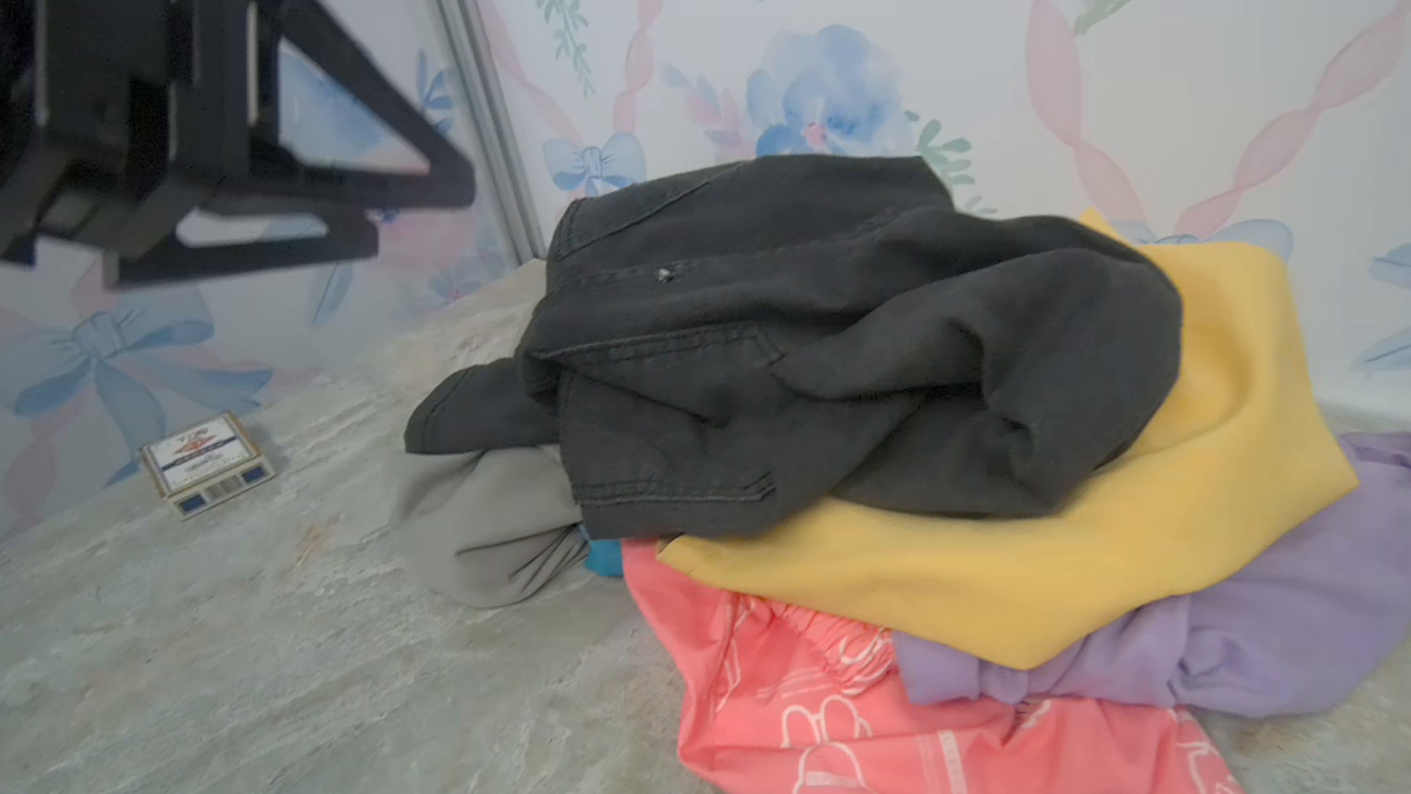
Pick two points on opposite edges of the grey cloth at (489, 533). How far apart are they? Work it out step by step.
Physical size ≈ 8.4 cm
Opposite edges: (485, 452), (493, 606)
Apparent size = √((493 - 485)² + (606 - 452)²) = 154 px
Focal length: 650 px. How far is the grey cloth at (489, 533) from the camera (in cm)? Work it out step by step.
Distance = focal length · physical size / apparent size = 650 · 8.4 / 154 = 35.5 cm
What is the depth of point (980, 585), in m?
0.24
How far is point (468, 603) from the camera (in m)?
0.36
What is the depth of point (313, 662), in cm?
34.5
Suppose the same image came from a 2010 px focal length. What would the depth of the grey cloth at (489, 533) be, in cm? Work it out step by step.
Distance = focal length · physical size / apparent size = 2010 · 8.4 / 154 = 109.6 cm
